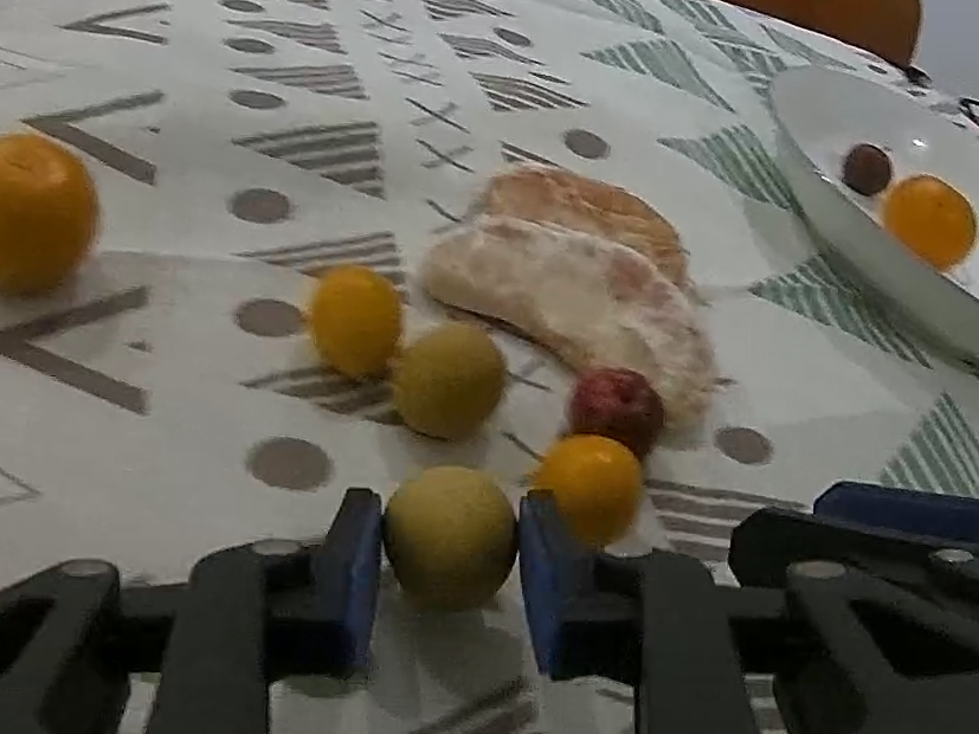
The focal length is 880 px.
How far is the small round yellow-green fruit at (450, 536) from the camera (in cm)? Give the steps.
Real size ~ 2.4 cm
Endpoints: (450, 467), (450, 610)
Size in pixels = 610 - 467 = 143 px
Depth = focal length * real size / size in pixels = 880 * 2.4 / 143 = 14.8 cm
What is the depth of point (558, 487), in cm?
18.8
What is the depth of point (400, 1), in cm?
40.1
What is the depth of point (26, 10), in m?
0.308
